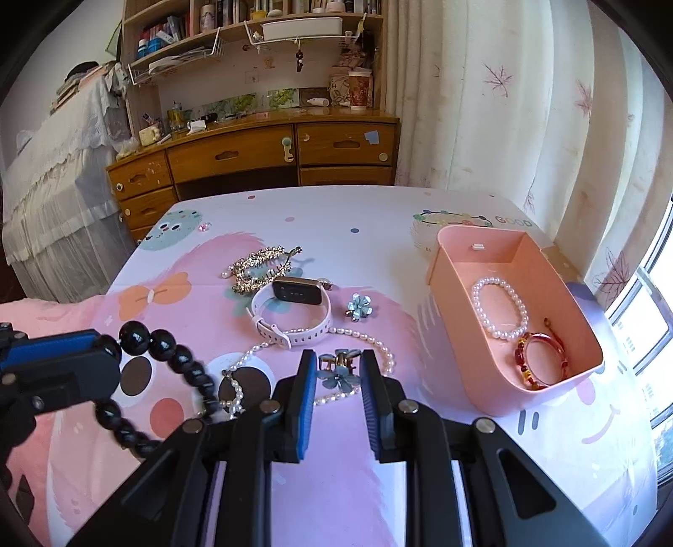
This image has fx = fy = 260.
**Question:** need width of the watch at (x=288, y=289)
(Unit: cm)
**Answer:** ~6.6 cm.

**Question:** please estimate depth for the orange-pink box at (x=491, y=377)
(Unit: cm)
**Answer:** ~13.3 cm.

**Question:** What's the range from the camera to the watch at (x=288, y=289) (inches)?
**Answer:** ~8.6 in.

